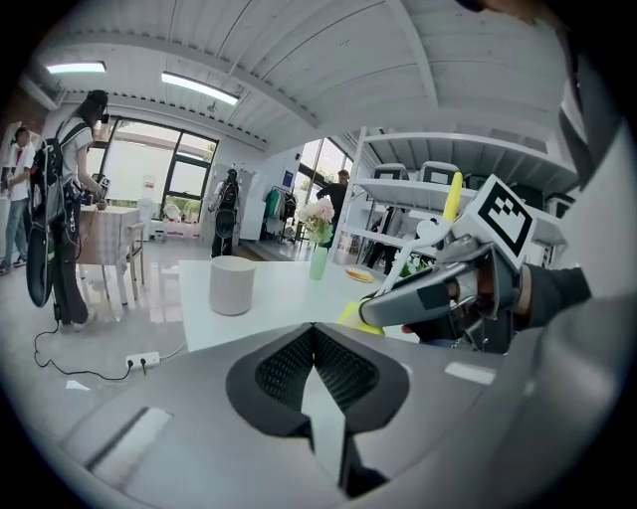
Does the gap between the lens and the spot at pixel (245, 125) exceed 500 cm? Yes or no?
no
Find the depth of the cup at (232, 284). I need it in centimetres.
23.5 cm
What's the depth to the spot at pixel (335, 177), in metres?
5.934 m
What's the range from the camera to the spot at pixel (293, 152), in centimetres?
409.4 cm
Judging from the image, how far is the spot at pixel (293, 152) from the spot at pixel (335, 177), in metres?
2.417 m
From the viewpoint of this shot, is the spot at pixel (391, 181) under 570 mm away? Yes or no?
no
